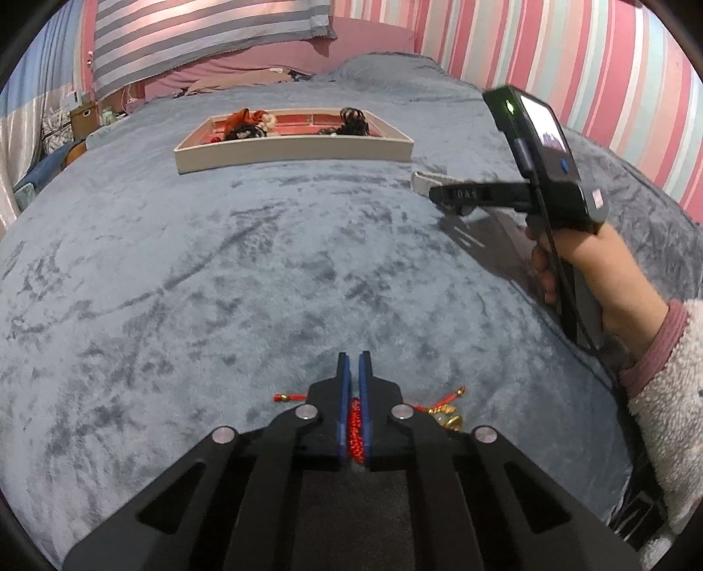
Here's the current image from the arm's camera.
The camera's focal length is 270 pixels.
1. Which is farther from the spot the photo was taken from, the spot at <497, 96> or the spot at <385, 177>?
spot at <385, 177>
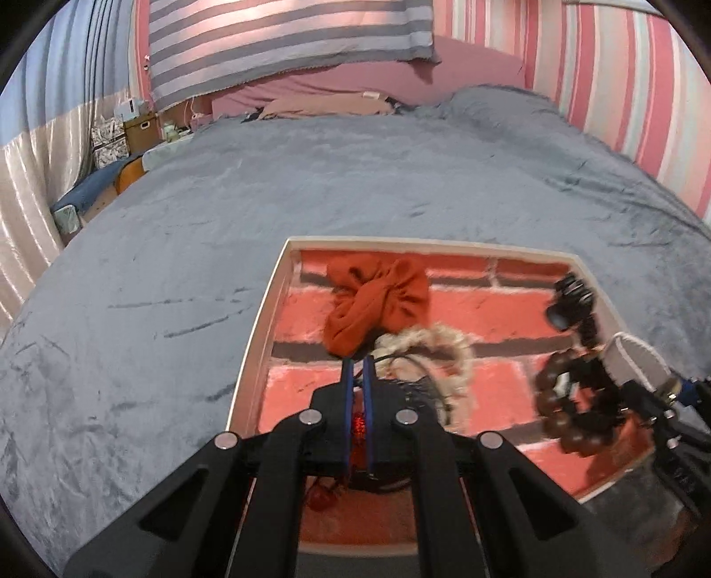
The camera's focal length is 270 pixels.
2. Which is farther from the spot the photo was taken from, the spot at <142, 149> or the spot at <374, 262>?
spot at <142, 149>
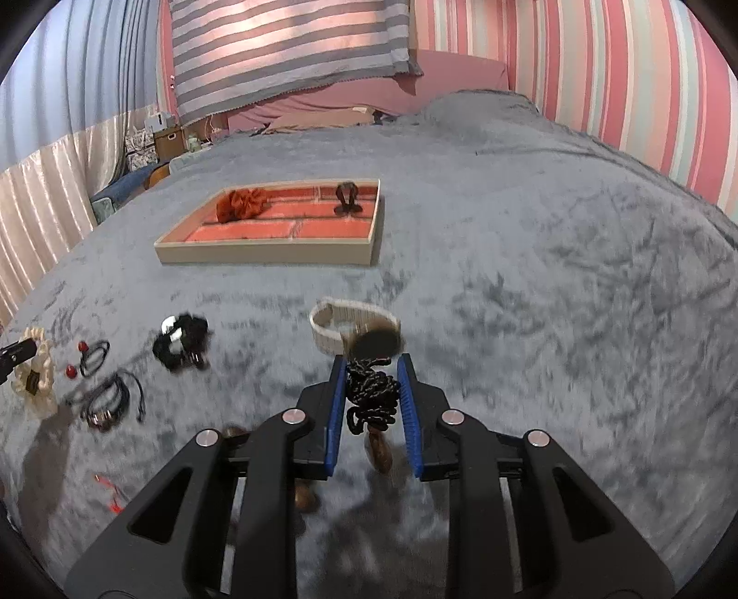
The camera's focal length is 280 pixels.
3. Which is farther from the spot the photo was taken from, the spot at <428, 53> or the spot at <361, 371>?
spot at <428, 53>
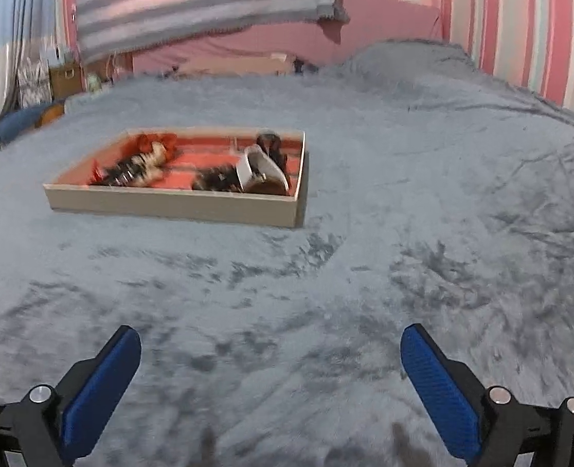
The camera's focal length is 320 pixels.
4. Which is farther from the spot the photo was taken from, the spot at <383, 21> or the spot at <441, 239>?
spot at <383, 21>
